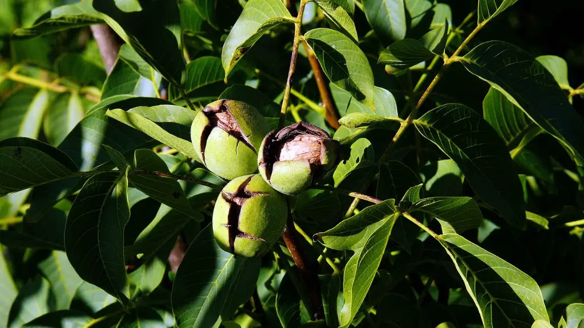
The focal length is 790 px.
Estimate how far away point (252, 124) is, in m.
0.48
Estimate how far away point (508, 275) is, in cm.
47.0
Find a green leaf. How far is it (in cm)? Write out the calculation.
Location: (100, 233)
Endpoints: (100, 173), (101, 287)
Apparent span = sqrt((101 - 100)^2 + (287 - 173)^2) = 114 px
Actual span: about 7.2 cm
Distance from the camera = focal length * actual span / apparent span = 790 * 7.2 / 114 = 49.9 cm
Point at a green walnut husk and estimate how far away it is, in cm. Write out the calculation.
Location: (248, 216)
Endpoints: (239, 255), (259, 174)
Apparent span = sqrt((259 - 239)^2 + (255 - 174)^2) = 83 px
Actual span: about 4.9 cm
Distance from the camera = focal length * actual span / apparent span = 790 * 4.9 / 83 = 46.6 cm
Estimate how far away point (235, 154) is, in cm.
47.7
